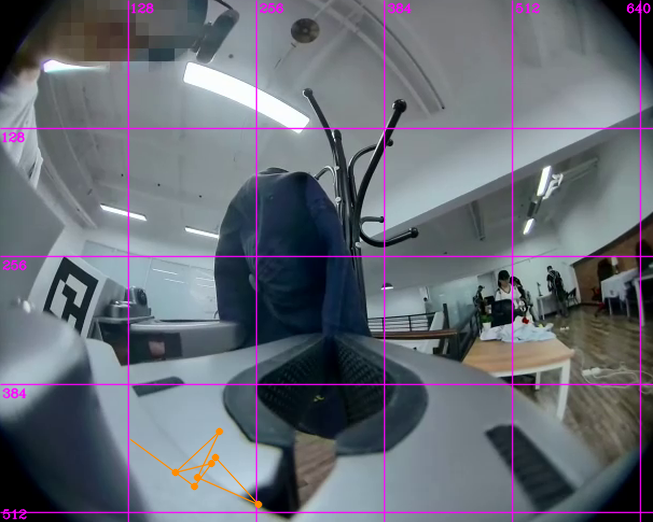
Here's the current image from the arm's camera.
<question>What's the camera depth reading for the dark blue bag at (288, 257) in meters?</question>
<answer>About 0.12 m</answer>
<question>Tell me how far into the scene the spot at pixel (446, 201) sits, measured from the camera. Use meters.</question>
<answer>About 1.31 m</answer>
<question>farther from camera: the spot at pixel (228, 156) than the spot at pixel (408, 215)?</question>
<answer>Yes</answer>
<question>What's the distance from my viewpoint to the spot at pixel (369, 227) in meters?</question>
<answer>About 2.10 m</answer>
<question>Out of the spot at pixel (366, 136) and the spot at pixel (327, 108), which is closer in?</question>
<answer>The spot at pixel (327, 108)</answer>
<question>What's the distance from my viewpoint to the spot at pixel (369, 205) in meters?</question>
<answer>About 2.15 m</answer>
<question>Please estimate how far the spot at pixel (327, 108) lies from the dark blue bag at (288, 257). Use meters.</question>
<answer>About 2.50 m</answer>
